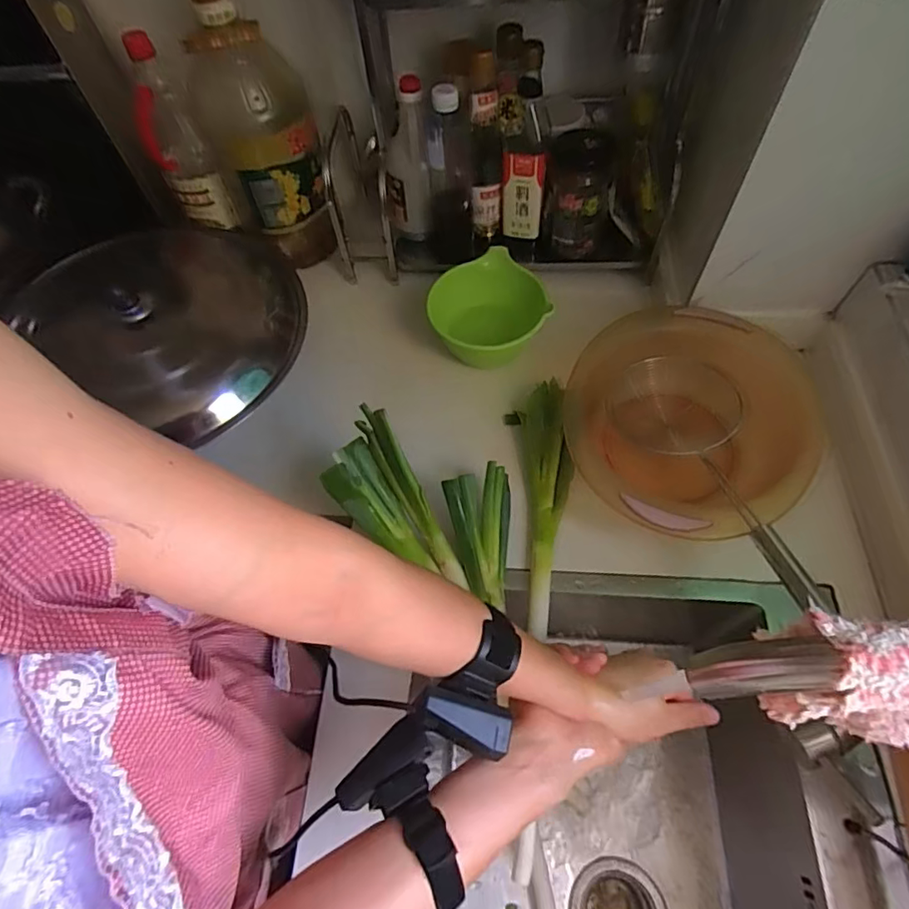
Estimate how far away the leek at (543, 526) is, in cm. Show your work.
Edges: (518, 405), (546, 636)
Real size ≈ 27.7 cm
Size in pixels = sqrt((546 - 518)^2 + (636 - 405)^2) = 233 px
Focal length ≈ 530 px
Distance = focal length * real size / size in pixels = 530 * 27.7 / 233 = 63.0 cm
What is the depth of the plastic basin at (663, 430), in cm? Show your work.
Edges: (564, 423), (823, 423)
Real size ≈ 30.5 cm
Size in pixels = 823 - 564 = 259 px
Distance = focal length * real size / size in pixels = 530 * 30.5 / 259 = 62.4 cm
